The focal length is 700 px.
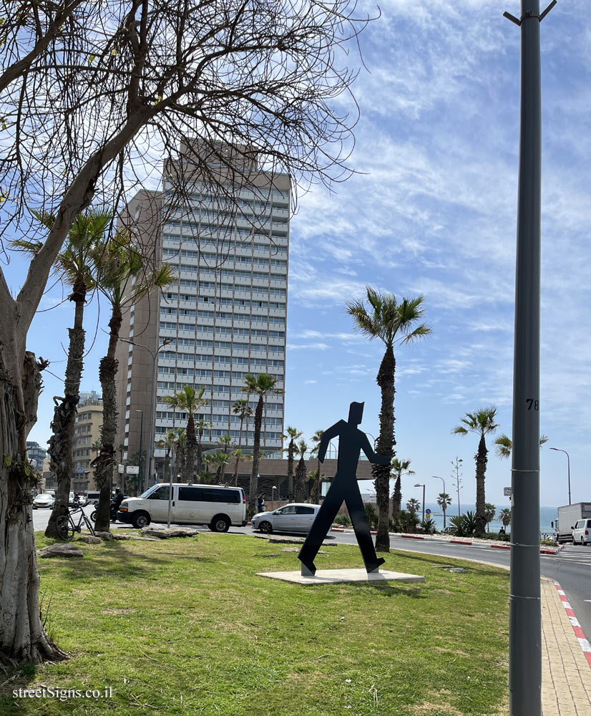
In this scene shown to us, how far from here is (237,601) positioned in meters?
9.93

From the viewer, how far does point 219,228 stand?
6879 millimetres

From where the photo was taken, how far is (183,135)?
716 centimetres

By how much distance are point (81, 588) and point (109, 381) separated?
43.8 ft

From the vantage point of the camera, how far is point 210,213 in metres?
7.98

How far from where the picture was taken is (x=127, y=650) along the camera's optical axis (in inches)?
249

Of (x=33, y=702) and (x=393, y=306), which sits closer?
(x=33, y=702)

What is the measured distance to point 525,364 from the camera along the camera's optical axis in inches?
215

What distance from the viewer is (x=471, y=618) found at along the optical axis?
1027cm

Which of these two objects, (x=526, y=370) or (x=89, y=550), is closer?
(x=526, y=370)

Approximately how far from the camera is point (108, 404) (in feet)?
74.0

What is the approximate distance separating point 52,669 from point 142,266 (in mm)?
3536

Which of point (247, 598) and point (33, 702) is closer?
point (33, 702)

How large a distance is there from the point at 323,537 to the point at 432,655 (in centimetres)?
713

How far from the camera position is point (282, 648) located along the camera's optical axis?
285 inches

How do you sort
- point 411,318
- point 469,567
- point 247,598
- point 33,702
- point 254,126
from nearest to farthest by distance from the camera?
point 33,702
point 254,126
point 247,598
point 469,567
point 411,318

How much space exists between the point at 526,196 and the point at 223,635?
532 centimetres

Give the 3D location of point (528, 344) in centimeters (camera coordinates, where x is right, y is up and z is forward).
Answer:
(181, 10, 546)

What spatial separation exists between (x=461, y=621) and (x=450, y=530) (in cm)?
3673

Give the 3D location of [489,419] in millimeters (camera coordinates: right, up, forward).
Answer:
(12805, -4032, 46375)

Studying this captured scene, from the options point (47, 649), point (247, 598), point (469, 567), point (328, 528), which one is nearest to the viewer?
point (47, 649)

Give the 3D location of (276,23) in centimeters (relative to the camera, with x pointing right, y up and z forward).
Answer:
(-17, 303, 638)

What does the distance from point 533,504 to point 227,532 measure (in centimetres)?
2729
